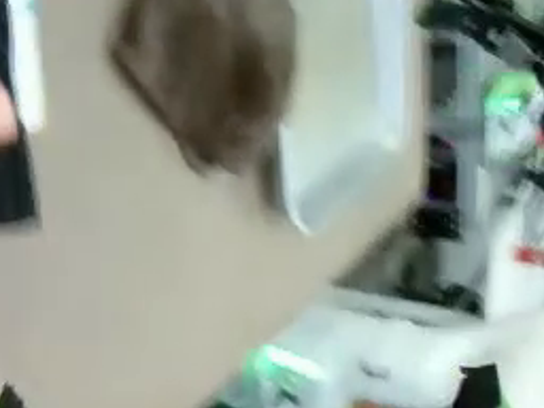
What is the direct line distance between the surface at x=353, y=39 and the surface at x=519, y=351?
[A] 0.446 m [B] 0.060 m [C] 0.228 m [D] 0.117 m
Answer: A
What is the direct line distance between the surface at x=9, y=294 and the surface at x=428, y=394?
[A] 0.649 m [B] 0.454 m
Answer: A
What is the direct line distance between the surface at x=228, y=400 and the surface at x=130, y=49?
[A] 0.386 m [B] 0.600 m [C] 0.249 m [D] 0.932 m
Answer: B
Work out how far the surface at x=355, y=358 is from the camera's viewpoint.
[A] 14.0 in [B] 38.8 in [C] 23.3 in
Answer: B
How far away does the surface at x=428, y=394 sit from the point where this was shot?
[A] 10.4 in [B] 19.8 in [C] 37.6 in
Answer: C
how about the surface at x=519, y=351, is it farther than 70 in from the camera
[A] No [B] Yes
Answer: A
